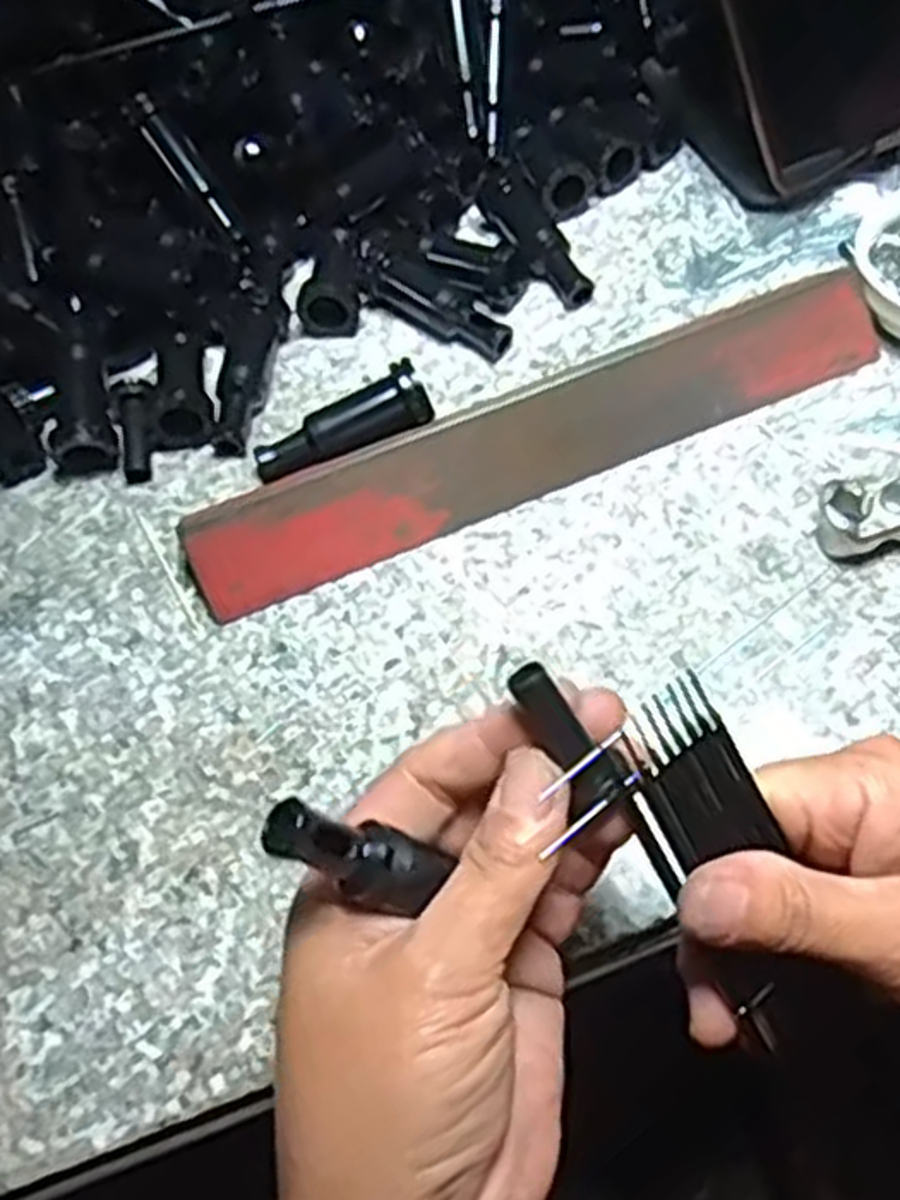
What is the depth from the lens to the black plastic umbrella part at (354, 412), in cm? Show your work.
Edges: (256, 471), (424, 387)
Real size across the view: about 6.8 cm
Size in the image = sqrt((424 - 256)^2 + (471 - 387)^2) = 188 px
Focal length: about 1150 px
Depth = focal length * real size / size in the image = 1150 * 6.8 / 188 = 41.6 cm
